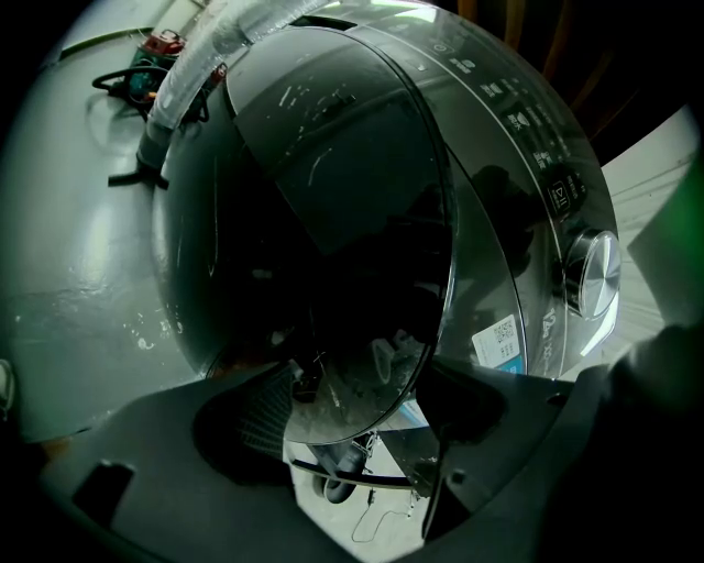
Of the spot at 472,176 and the spot at 451,327, the one in front from the camera's view is the spot at 472,176.
The distance from the camera to the spot at 447,346 is 9.9 centimeters.
From the viewpoint of this photo, the spot at 506,302 is 8.2 centimeters away.
From the viewpoint of this photo, the spot at 482,327 is 8.9 centimeters away.
